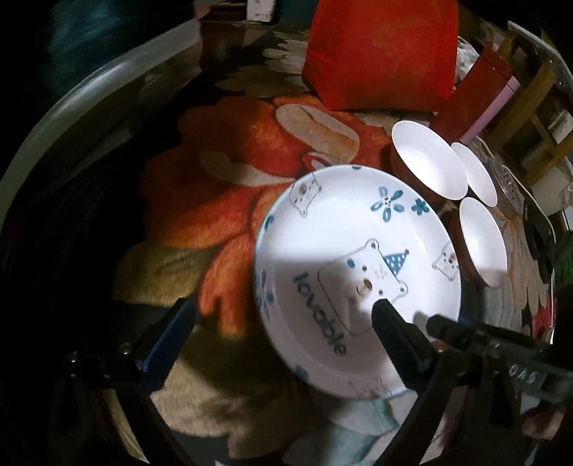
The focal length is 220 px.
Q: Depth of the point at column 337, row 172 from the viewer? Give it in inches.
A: 6.8 inches.
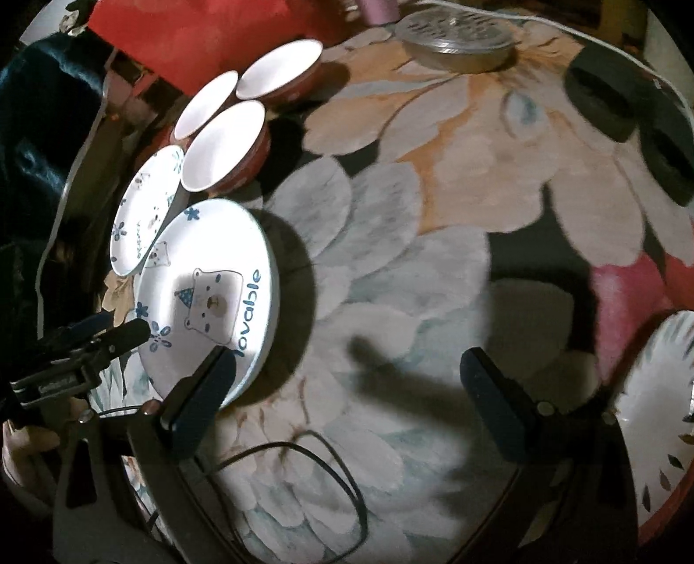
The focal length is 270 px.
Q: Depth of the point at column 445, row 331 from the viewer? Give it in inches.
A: 6.4 inches.
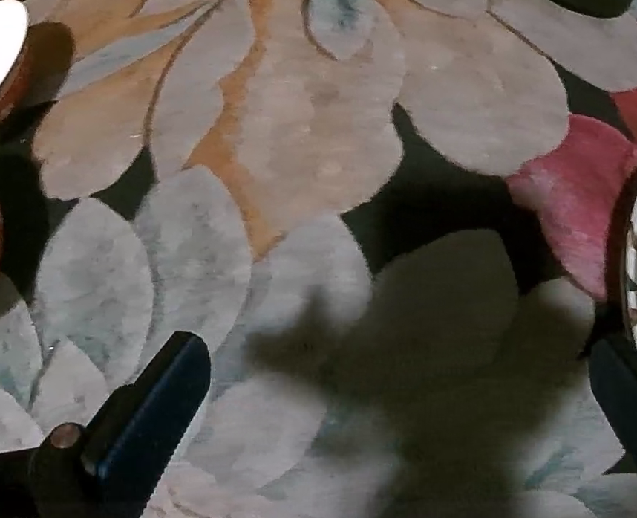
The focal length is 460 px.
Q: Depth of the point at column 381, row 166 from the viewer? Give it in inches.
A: 9.2 inches.
